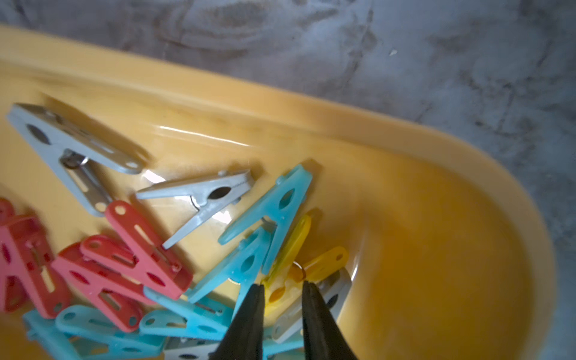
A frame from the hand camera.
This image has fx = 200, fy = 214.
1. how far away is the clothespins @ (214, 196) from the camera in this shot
I'd say 100 mm.
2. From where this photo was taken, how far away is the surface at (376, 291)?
The camera is 106 mm from the surface at (376, 291).
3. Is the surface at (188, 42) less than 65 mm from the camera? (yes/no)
no
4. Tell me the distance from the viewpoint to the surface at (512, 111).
100 mm, roughly.
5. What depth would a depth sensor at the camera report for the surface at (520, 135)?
103 mm, roughly.
